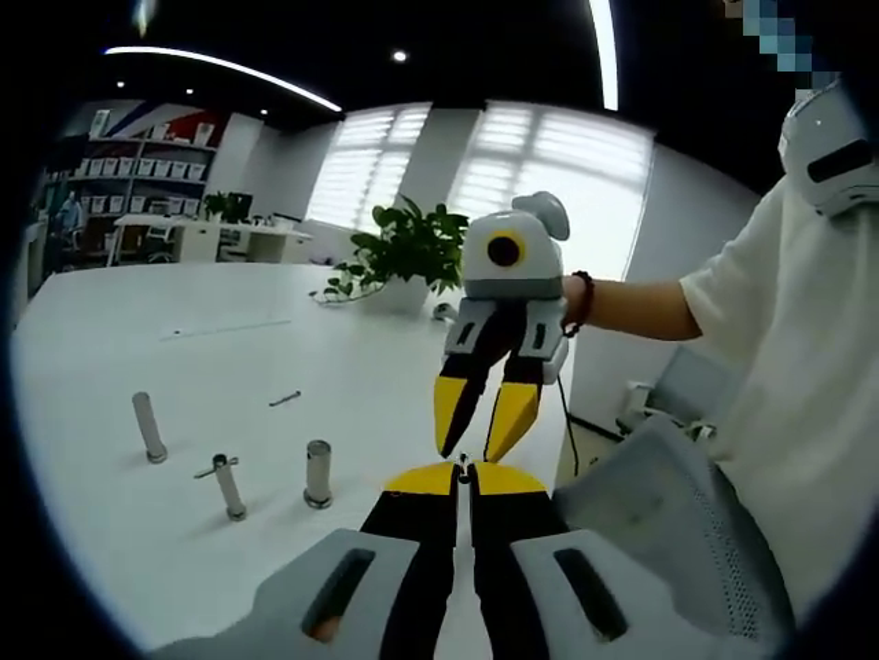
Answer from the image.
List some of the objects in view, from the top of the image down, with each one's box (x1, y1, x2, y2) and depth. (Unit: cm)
- white window blind: [449, 103, 652, 279], 208.3 cm
- white window blind: [306, 104, 430, 231], 328.7 cm
- black computer monitor: [225, 192, 253, 223], 252.2 cm
- green potted plant: [321, 195, 468, 314], 81.7 cm
- gray mesh chair: [617, 346, 738, 434], 143.0 cm
- metal cylinder: [304, 440, 332, 509], 19.6 cm

